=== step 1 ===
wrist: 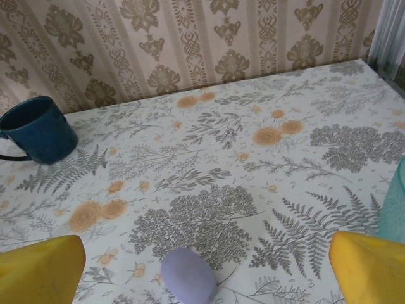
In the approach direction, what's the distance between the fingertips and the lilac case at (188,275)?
about 9.1cm
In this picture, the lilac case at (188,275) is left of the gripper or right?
left
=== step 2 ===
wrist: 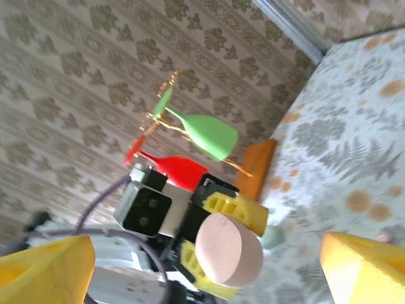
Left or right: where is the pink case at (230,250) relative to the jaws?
right
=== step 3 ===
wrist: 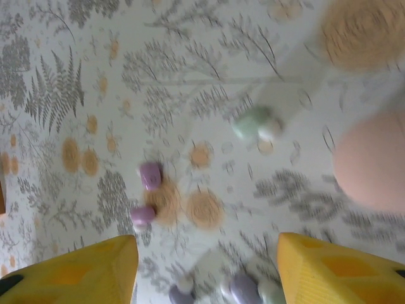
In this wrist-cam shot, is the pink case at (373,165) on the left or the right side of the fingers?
right
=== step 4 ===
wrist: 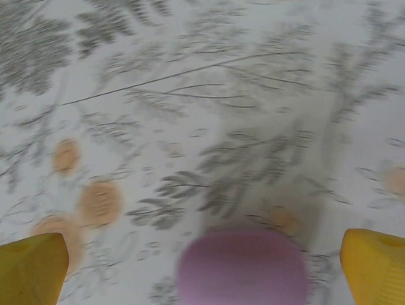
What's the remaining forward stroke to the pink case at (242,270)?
about 1.8cm
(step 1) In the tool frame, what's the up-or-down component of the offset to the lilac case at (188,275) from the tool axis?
13.2cm down
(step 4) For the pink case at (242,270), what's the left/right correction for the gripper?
1.7cm right
